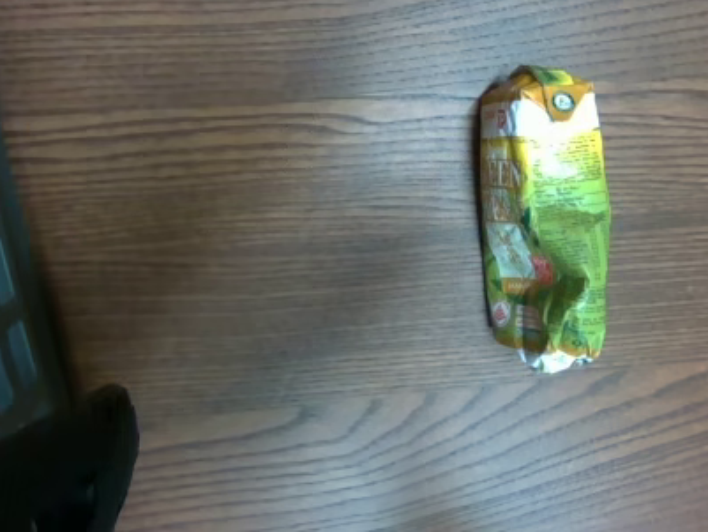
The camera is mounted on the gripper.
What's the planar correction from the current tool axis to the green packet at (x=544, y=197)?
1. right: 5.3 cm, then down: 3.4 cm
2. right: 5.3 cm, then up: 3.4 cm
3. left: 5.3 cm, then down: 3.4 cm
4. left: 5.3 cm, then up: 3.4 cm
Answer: 1
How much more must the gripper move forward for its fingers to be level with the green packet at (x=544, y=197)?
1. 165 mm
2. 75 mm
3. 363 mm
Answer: 1
